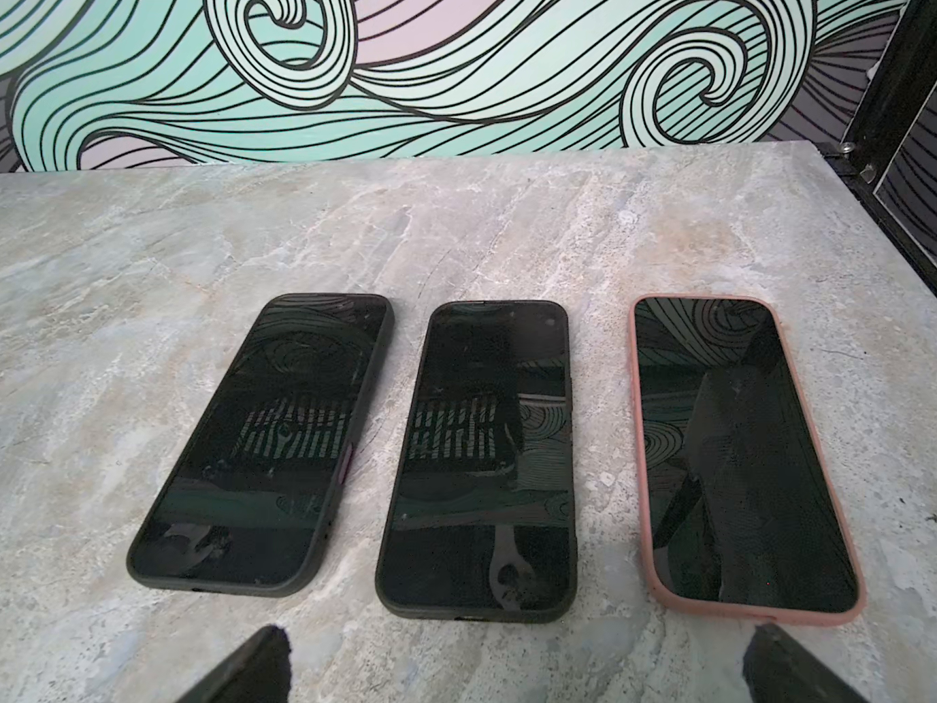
* **the pink case @ column 762, row 609 or the end phone @ column 265, row 446 farther away:** The end phone.
* **length (the end phone @ column 265, row 446):** 6 inches.
